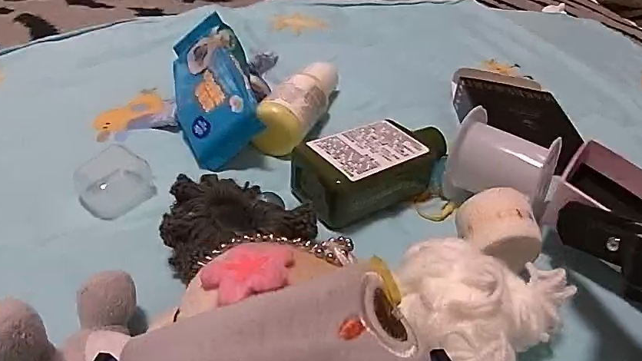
**What does the small yellow-white bottle measure across? (Unit: cm) Round it.**
3

